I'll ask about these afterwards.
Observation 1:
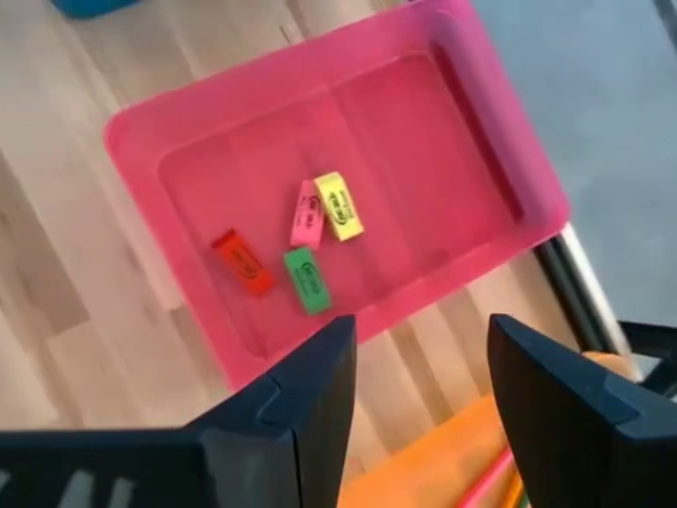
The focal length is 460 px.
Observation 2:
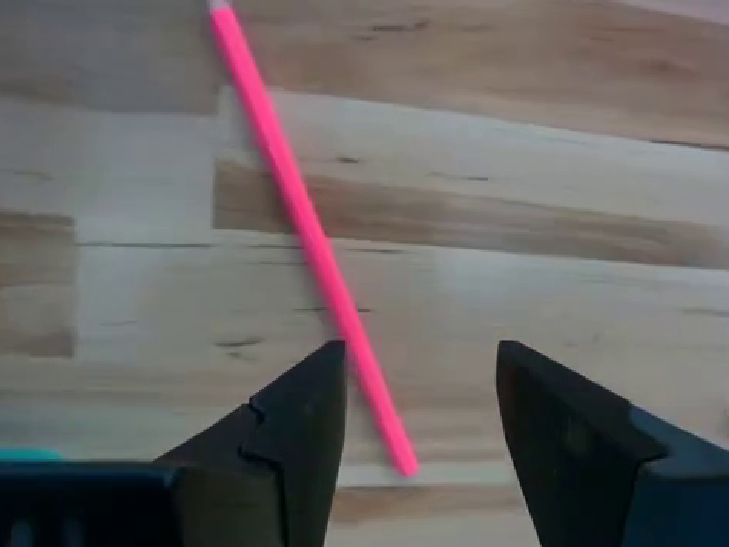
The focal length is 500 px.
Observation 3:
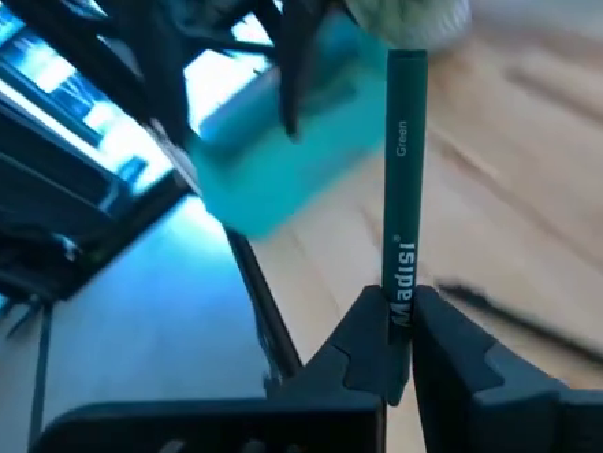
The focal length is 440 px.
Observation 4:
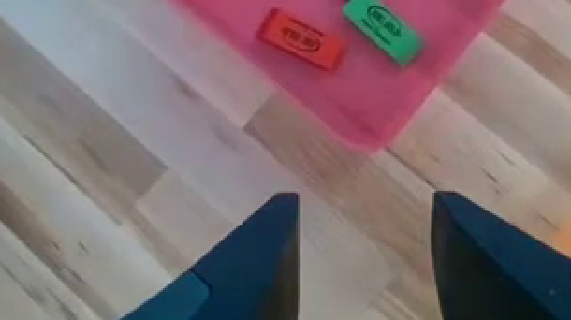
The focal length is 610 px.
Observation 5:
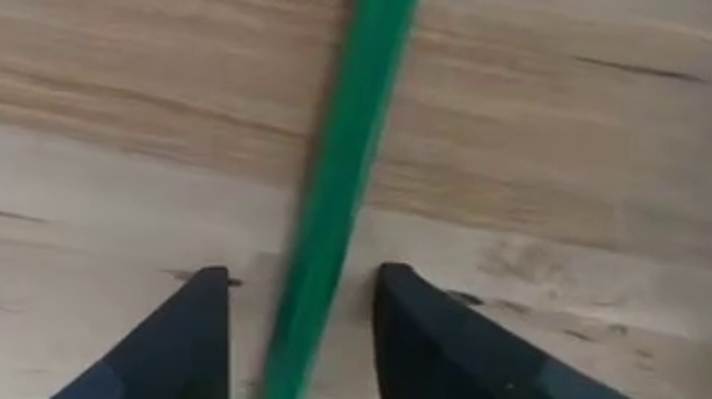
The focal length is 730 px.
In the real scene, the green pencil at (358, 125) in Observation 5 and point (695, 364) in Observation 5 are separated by 0.072m, point to point.
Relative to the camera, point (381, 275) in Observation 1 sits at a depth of 0.353m.
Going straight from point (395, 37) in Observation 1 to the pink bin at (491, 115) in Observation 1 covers 0.094m.
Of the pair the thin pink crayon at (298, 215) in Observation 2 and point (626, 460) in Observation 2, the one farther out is the thin pink crayon at (298, 215) in Observation 2.
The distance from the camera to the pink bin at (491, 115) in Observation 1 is 0.339m.
